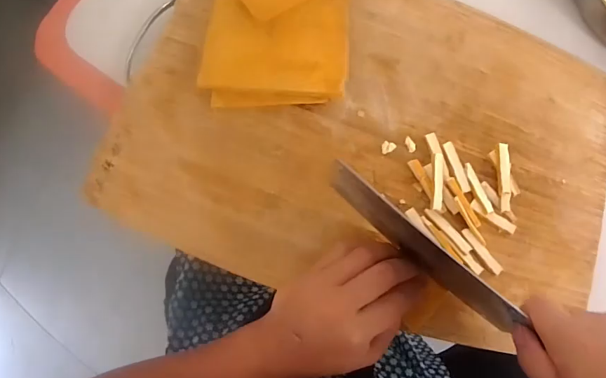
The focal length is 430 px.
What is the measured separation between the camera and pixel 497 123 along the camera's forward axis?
38.2 cm

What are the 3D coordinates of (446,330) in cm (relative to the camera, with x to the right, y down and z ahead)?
(11.4, 12.2, 33.8)

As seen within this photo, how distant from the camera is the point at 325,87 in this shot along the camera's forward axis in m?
0.371

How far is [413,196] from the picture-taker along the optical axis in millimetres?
366

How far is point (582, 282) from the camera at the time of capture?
13.63 inches

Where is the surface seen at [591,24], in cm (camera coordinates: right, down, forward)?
(34.8, -20.5, 41.7)

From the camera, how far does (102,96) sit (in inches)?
15.11

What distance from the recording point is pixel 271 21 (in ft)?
1.234

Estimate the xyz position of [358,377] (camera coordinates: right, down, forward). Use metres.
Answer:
(0.053, 0.221, 0.471)

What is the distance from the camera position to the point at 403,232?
1.179ft

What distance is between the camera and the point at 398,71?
0.394 metres

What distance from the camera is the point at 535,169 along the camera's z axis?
37.2cm

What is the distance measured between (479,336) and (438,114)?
20.9 centimetres
